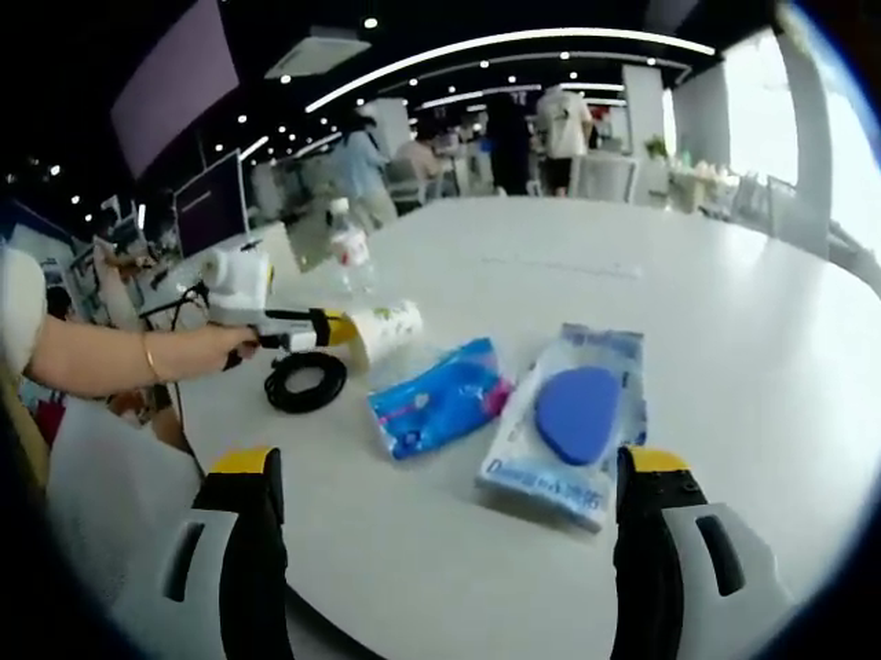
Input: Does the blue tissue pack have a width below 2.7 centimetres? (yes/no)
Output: No
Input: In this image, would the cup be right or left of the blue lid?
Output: left
